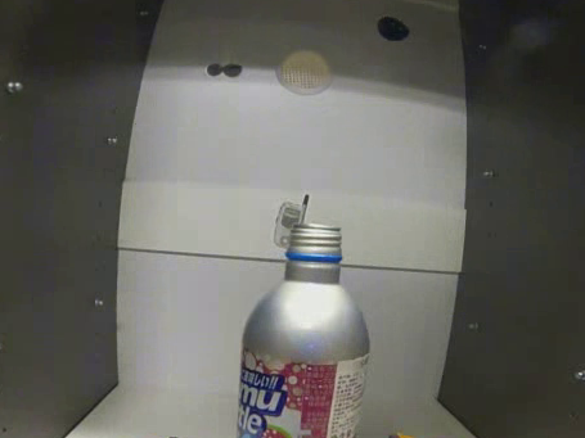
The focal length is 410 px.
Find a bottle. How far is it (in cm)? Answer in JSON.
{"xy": [304, 367], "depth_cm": 16.4}
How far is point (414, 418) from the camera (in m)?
0.35
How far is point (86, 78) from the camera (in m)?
0.24
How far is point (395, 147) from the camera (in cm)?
37.6
